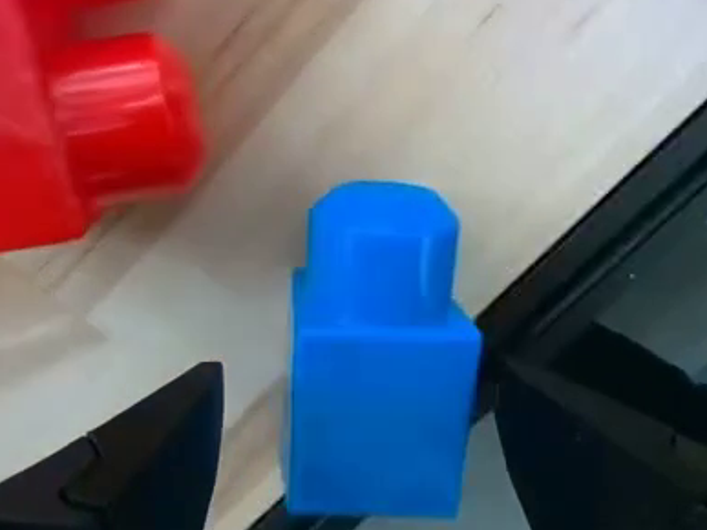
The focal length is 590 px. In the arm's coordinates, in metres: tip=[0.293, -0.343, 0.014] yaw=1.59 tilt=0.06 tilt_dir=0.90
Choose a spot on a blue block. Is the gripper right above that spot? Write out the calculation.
Blue block: pixel (384, 375)
Spot straight below the gripper: (361, 383)
Error right in the image ~ 0.003 m
Error up in the image ~ 0.007 m
Image right, in the arm's axes = (cos(yaw), sin(yaw)) = (cos(1.59), sin(1.59)) = (-0.019, 1.000)
Image up, in the arm's axes = (-sin(yaw), cos(yaw)) = (-1.000, -0.019)
Move = error right * image right + error up * image up = 0.003 * (-0.019, 1.000) + 0.007 * (-1.000, -0.019) = (-0.007, 0.003) m
Target = tip + move = (0.293, -0.343) + (-0.007, 0.003) = (0.286, -0.340) m
Distance to move = sqrt((-0.007)**2 + 0.003**2) = 0.008 m
Lined up (within 0.02 m)? 0.008 < 0.02, so yes
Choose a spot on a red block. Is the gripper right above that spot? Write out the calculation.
Red block: pixel (17, 94)
Spot straight below the gripper: (361, 383)
Error right in the image ~ -0.050 m
Error up in the image ~ 0.053 m
Image right, in the arm's axes = (cos(yaw), sin(yaw)) = (cos(1.59), sin(1.59)) = (-0.019, 1.000)
Image up, in the arm's axes = (-sin(yaw), cos(yaw)) = (-1.000, -0.019)
Move = error right * image right + error up * image up = -0.050 * (-0.019, 1.000) + 0.053 * (-1.000, -0.019) = (-0.052, -0.051) m
Target = tip + move = (0.293, -0.343) + (-0.052, -0.051) = (0.241, -0.394) m
Distance to move = sqrt((-0.052)**2 + (-0.051)**2) = 0.073 m
Lined up (within 0.02 m)? 0.073 >= 0.02, so no
